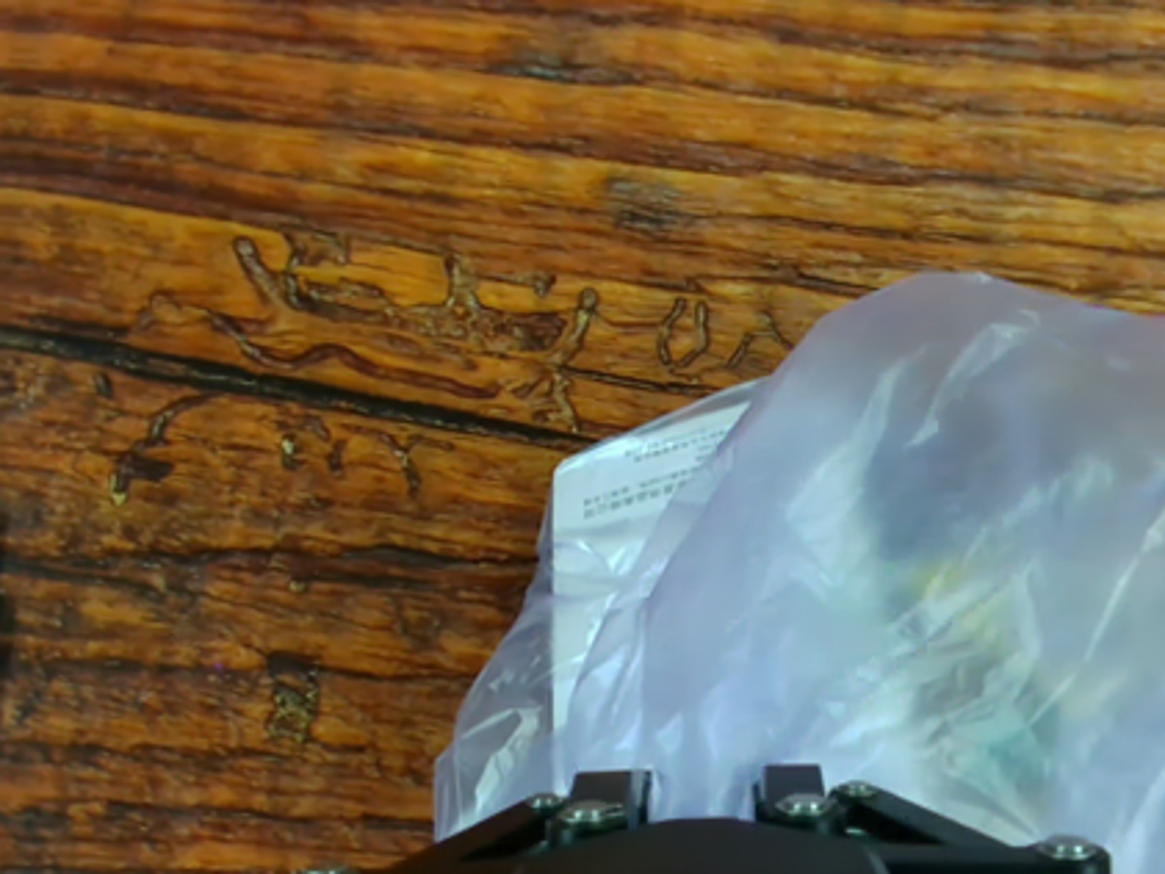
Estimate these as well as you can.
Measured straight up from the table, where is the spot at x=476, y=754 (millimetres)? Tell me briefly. Its height is 56 millimetres.
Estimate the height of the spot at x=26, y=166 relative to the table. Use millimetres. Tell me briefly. It's 0 millimetres up.
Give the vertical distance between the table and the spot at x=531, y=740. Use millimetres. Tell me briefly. Its height is 63 millimetres.
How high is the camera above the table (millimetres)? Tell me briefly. The camera is at 444 millimetres.
